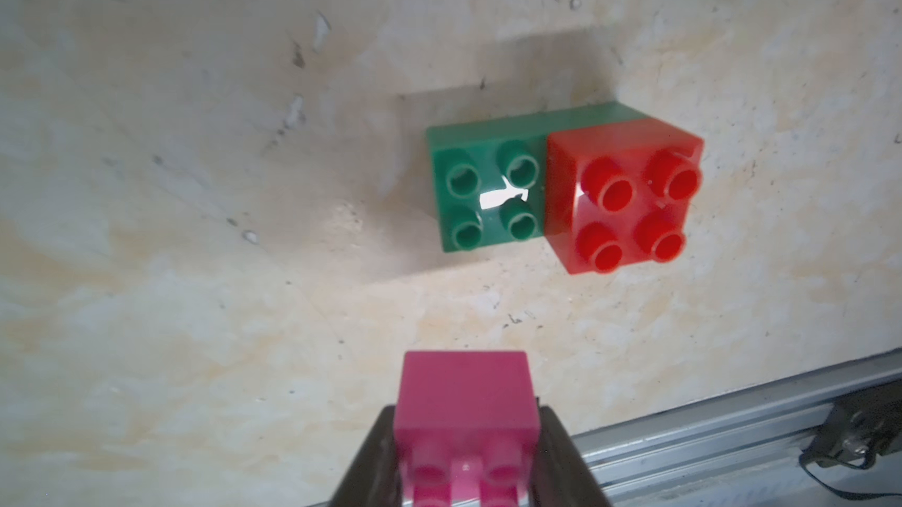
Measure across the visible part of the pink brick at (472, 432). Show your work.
True span ≈ 3.1 cm
Edges: (394, 432), (539, 432)
Span in the image = 539 − 394 = 145 px
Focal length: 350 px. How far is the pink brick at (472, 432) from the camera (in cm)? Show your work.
Depth = focal length × true span / span in the image = 350 × 3.1 / 145 = 7.5 cm
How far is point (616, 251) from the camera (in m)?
0.090
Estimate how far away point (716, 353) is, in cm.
18.4
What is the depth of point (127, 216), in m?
0.105
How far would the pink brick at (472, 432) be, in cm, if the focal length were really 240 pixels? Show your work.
Depth = focal length × true span / span in the image = 240 × 3.1 / 145 = 5.1 cm
